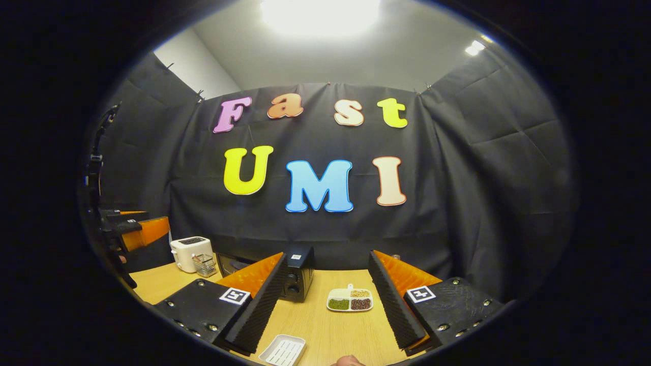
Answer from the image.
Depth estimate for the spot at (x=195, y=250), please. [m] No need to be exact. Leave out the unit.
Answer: 0.51
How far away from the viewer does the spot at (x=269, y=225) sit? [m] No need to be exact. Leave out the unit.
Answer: 0.82
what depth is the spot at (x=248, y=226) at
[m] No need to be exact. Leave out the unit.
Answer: 0.83
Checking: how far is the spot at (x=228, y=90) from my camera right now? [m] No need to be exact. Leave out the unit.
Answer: 1.70
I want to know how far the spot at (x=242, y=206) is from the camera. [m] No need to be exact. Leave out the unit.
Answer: 0.85
